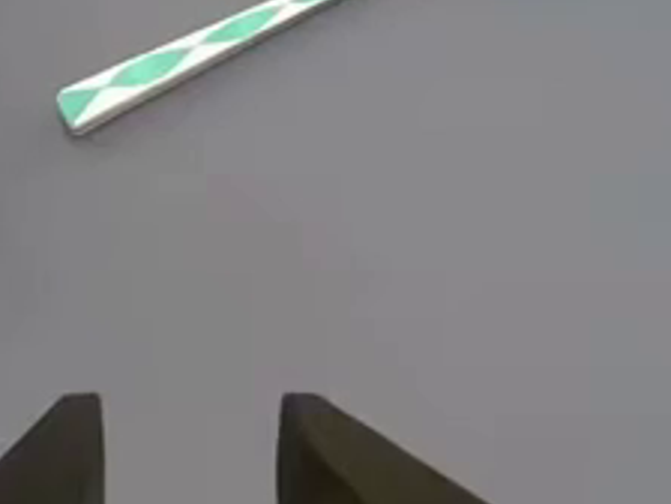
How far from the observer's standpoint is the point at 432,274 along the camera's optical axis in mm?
315

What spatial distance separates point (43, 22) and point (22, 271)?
9.8 centimetres

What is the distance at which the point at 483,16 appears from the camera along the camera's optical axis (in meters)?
0.351

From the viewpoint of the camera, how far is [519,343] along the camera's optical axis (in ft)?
1.010

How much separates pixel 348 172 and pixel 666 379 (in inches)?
4.34

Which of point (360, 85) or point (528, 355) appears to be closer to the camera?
point (528, 355)

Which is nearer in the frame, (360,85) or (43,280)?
(43,280)

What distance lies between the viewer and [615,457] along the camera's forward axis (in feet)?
0.972

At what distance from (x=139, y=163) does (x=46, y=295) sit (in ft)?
0.181

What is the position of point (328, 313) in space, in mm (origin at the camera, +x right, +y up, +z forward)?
(-4, -19, 309)

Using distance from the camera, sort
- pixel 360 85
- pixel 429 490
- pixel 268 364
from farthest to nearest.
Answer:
pixel 360 85 → pixel 268 364 → pixel 429 490

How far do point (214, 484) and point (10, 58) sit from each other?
0.170m

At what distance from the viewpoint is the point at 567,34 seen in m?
0.349

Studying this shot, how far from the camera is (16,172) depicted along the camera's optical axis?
1.058 feet

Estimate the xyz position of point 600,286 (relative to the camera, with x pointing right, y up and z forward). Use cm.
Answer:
(7.6, -1.0, 31.5)

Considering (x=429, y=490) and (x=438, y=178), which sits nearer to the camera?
(x=429, y=490)

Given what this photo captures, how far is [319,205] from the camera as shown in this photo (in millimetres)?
322

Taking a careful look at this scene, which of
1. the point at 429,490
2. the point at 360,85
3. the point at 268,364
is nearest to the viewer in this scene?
the point at 429,490

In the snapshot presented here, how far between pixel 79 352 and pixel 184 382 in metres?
0.035

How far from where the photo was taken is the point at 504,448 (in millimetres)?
296

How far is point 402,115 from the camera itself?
0.336 m

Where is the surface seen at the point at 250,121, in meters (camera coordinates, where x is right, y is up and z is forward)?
(-0.030, 0.044, 0.333)

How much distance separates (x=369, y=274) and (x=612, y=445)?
0.083m
